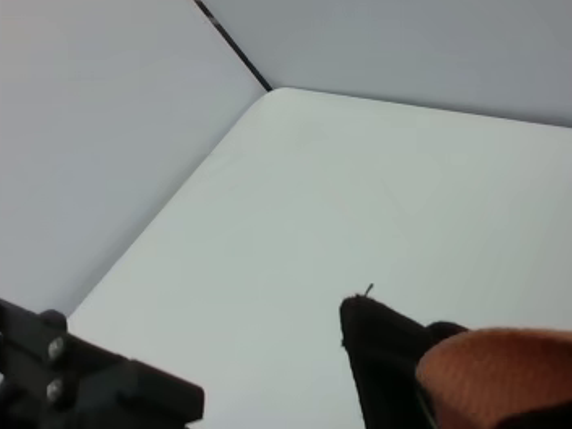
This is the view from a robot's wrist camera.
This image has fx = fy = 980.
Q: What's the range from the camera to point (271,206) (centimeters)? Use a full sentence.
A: Looking through the camera, point (271,206) is about 67.3cm away.
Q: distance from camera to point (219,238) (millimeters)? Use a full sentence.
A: Point (219,238) appears at a camera distance of 684mm.
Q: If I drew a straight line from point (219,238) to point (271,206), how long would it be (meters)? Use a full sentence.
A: Taking depth into account, point (219,238) and point (271,206) are 0.044m apart.
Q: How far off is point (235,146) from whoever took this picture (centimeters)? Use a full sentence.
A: Point (235,146) sits 76.1cm from the camera.
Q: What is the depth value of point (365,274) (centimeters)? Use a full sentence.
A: Looking through the camera, point (365,274) is about 56.7cm away.
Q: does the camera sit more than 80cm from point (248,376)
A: no
